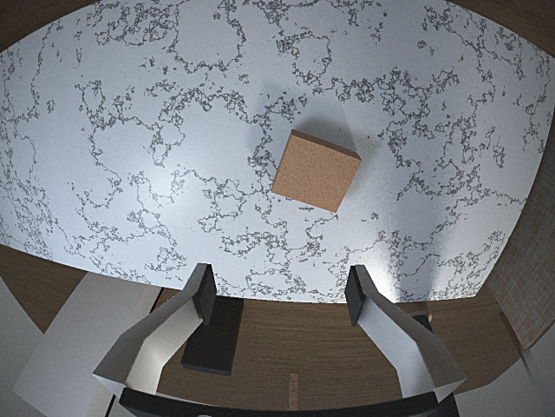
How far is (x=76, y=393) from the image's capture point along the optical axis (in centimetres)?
75.2

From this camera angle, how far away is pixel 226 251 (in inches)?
16.66

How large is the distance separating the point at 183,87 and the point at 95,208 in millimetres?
285

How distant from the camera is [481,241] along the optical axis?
1.259 feet

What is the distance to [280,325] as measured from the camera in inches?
76.00

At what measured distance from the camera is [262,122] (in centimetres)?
31.3

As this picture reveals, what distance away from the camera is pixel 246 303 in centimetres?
181.1

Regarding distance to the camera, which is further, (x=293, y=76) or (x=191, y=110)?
(x=191, y=110)

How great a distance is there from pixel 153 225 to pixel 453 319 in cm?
255.3

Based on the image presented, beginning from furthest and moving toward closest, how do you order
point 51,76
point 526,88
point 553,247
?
point 553,247, point 51,76, point 526,88

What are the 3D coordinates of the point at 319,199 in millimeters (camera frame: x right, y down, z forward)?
(54, -12, 330)

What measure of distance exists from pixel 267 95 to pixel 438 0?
26.3 centimetres

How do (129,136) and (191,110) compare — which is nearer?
(191,110)

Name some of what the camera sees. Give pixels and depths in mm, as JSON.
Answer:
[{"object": "box", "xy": [315, 171], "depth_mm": 311}]

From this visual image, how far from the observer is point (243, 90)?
0.293 meters

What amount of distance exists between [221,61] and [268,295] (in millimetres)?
400

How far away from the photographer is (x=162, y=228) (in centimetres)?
40.8

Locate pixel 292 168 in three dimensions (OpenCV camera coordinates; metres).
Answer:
(0.018, -0.049, 0.311)
